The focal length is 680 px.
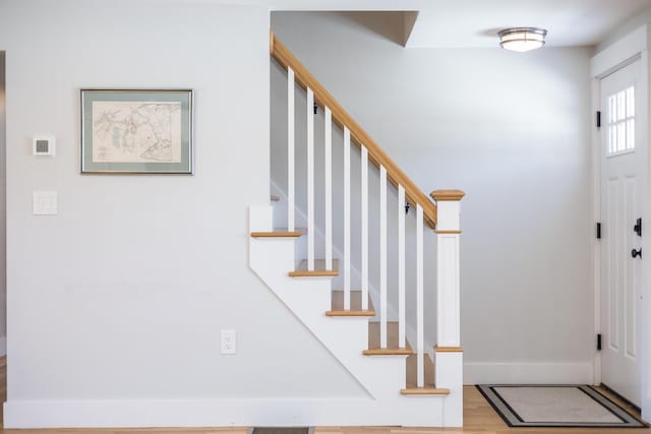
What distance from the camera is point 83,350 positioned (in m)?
3.37

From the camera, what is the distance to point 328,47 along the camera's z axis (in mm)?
4227

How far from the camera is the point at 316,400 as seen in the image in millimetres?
3381

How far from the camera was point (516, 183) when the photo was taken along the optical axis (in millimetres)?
4254

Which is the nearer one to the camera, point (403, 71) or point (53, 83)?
point (53, 83)

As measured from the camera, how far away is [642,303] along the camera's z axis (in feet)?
11.7

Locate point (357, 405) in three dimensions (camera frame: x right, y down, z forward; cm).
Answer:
(16, 94, 337)

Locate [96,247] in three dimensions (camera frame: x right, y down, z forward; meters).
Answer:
(-1.14, 0.15, 3.38)

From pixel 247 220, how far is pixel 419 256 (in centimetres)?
88

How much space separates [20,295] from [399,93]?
8.02 ft

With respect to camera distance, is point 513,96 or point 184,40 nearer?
point 184,40

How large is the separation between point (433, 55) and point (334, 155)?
34.5 inches

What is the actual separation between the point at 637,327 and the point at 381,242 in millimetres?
1514

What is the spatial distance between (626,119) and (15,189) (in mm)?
3295

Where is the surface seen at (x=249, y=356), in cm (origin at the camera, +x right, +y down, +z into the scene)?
(-38, 69, 338)

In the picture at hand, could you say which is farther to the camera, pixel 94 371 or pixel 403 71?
pixel 403 71

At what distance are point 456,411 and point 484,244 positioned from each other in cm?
125

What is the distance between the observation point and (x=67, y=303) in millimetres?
3375

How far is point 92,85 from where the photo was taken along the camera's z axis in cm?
337

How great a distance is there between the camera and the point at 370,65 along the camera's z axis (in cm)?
422

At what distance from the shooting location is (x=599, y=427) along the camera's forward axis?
3.39m
